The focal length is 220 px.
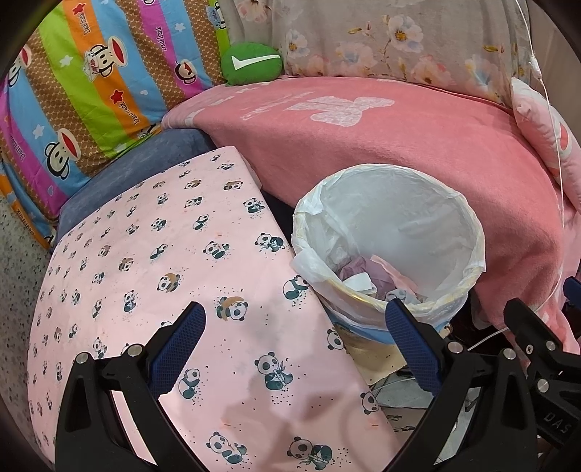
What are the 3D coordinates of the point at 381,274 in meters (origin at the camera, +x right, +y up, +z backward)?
(0.162, -0.069, -0.398)

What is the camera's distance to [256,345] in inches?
7.12

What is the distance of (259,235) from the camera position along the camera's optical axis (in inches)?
10.70

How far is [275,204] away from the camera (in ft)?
2.067

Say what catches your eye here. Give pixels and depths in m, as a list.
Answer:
- panda-print cover [163,261]: 0.265 m
- round bin [465,218]: 0.236 m

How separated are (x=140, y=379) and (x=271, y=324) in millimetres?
154

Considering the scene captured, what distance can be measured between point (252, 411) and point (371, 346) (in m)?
0.295

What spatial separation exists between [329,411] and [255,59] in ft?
4.492

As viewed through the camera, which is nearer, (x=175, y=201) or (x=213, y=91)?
(x=175, y=201)

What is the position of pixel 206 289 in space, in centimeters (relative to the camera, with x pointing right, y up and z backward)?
(-9.8, -5.6, -22.9)

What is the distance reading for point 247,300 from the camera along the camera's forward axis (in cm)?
21.3

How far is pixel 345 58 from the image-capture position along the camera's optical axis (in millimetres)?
756

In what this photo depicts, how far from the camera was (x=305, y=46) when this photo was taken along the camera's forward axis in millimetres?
798

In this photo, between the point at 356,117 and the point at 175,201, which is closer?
the point at 175,201

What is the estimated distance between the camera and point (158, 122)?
0.856 metres

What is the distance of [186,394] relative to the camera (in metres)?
0.151

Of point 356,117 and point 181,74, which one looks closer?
point 356,117

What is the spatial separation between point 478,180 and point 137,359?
401mm
